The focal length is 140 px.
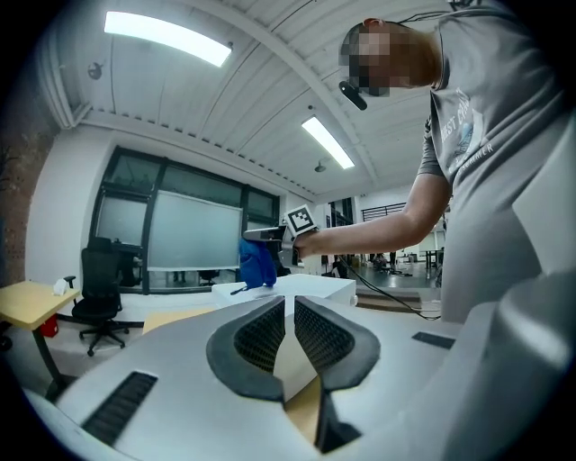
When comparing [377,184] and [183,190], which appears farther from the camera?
[377,184]

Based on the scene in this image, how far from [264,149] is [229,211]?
1429 mm

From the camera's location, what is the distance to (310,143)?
7.005ft

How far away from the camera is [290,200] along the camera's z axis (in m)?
3.539

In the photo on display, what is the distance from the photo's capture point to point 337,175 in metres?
3.101

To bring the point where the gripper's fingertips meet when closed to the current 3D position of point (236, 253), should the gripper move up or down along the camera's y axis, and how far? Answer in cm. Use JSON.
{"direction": "down", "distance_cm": 43.8}

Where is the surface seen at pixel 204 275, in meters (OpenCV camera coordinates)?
(-1.589, 0.864, 2.254)

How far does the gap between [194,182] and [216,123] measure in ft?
3.933

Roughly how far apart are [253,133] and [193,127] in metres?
0.993

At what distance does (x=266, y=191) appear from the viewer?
11.080 feet

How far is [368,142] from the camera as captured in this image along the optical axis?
1.932 m

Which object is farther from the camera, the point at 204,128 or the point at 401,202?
the point at 401,202

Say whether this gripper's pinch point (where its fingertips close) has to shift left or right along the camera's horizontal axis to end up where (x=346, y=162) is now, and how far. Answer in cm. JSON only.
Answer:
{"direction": "right", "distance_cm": 92.7}

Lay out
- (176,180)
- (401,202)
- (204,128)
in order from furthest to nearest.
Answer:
1. (401,202)
2. (176,180)
3. (204,128)

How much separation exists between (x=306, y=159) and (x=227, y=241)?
7.640 feet

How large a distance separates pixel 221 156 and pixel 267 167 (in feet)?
3.403

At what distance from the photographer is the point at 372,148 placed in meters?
2.050

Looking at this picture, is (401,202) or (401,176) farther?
(401,202)

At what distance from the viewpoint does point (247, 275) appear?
34.0 centimetres

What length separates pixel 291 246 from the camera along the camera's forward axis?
0.335 meters

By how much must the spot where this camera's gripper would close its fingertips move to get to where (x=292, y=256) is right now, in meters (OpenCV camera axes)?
(0.001, 0.013, 0.235)

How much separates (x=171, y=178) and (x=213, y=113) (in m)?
1.387

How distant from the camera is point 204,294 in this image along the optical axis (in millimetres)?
2037

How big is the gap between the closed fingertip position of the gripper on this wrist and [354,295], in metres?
0.491

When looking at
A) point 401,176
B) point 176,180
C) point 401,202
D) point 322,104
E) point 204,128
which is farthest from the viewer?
point 401,202

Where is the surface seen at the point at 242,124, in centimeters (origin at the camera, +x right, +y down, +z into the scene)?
(-70.7, -160.0, 170.1)

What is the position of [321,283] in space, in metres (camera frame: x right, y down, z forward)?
(0.125, 0.205, 0.497)
